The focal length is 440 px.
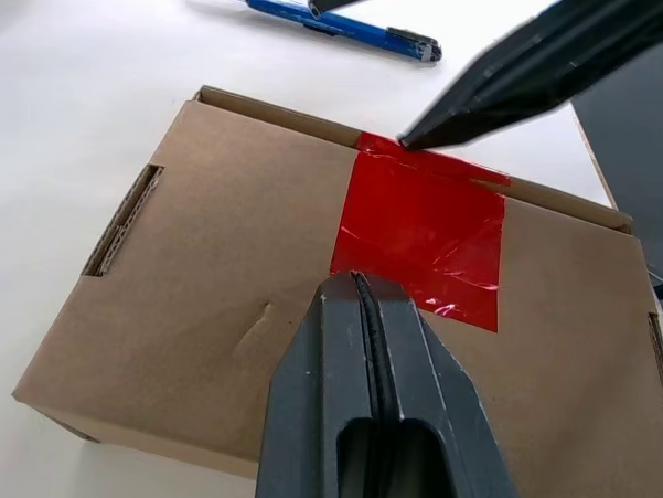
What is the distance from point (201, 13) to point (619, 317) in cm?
26.9

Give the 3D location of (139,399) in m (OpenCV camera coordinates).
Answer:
(-0.037, 0.029, 0.083)

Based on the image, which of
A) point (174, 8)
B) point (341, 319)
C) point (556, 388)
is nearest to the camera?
point (341, 319)

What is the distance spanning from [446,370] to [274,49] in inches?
9.63

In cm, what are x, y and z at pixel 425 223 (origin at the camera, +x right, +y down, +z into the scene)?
(2.6, -0.7, 12.2)

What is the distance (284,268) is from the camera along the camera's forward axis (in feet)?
0.343

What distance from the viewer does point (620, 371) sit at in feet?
0.360

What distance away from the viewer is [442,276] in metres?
0.114

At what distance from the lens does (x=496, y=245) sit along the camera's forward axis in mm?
122

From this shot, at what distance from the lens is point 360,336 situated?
6.7 centimetres

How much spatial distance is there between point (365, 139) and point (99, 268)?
8.2 centimetres

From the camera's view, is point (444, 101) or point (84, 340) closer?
point (84, 340)

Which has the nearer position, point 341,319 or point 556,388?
point 341,319

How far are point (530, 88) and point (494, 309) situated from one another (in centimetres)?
6.1

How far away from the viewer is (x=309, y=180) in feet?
0.397

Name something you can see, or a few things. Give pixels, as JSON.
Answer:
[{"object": "blue cutter", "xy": [338, 19]}]

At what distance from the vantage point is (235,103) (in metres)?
0.138

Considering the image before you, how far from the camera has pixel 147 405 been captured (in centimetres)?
8.2
